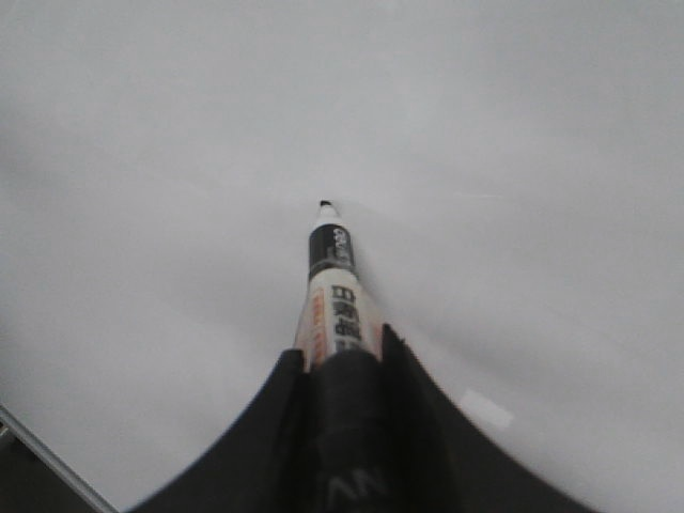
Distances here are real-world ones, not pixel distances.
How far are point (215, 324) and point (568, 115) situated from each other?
183 mm

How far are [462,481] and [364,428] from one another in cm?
1.9

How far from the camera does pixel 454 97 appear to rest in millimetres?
160

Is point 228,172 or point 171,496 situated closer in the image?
point 171,496

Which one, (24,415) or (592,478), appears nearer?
(592,478)

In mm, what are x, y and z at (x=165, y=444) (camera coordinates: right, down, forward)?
(-104, 120, 318)

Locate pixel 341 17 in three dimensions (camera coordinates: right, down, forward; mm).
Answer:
(1, -74, 172)

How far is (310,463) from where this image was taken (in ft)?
0.237

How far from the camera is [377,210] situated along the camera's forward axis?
18.8 cm

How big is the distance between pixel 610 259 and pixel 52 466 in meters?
0.428

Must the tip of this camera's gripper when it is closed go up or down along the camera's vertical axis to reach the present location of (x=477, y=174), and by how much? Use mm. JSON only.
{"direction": "up", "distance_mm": 54}

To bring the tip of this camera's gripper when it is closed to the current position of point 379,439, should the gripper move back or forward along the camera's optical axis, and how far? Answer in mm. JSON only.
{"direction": "back", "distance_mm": 39}

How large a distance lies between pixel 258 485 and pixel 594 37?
0.132m

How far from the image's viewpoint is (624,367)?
160mm

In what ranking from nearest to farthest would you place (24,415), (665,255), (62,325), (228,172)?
(665,255) → (228,172) → (62,325) → (24,415)

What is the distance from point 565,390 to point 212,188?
0.158 m

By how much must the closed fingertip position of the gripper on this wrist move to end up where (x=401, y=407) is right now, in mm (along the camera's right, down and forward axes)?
(7, -5, -30)

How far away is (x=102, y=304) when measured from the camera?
0.998ft

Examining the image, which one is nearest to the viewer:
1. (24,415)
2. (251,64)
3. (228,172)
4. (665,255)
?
(665,255)

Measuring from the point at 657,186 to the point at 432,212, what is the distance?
0.211 feet

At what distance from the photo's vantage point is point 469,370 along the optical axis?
19.0 centimetres

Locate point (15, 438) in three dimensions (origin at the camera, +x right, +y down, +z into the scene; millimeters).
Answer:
(-262, 158, 430)

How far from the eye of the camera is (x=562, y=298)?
16.3cm

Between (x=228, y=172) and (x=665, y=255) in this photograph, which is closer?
(x=665, y=255)

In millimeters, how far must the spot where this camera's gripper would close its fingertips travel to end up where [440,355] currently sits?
86

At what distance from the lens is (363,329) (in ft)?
0.411

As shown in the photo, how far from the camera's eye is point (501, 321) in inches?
6.97
